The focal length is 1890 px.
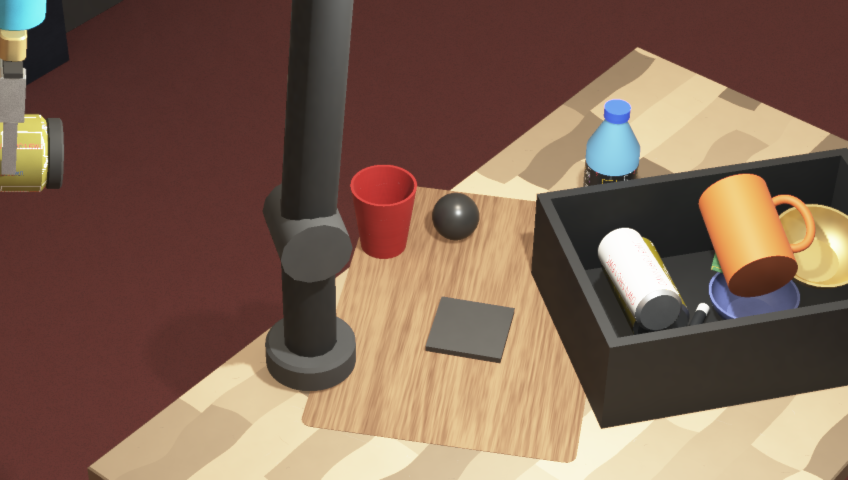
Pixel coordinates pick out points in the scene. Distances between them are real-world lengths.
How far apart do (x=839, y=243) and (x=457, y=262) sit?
0.441 meters

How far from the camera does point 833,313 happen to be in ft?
6.566

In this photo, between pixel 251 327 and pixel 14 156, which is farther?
pixel 251 327

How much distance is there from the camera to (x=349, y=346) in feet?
6.783

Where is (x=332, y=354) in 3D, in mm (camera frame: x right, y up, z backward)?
(-100, -125, -2057)

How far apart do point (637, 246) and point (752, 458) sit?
0.262 m

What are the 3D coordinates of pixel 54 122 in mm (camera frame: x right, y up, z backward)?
(-351, 112, -1795)

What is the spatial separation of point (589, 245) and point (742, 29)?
166.1 centimetres

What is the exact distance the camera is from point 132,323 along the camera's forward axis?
3061 mm

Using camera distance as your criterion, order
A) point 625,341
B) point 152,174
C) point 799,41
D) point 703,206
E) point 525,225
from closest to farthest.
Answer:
point 625,341
point 703,206
point 525,225
point 152,174
point 799,41

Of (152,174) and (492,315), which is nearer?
(492,315)

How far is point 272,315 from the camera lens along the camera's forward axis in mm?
3081

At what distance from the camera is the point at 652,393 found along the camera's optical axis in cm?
201.1

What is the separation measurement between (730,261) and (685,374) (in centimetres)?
13.6

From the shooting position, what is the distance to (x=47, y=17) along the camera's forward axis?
351.7cm

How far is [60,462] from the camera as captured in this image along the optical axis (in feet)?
9.271

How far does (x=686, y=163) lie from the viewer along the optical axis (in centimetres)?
238.5
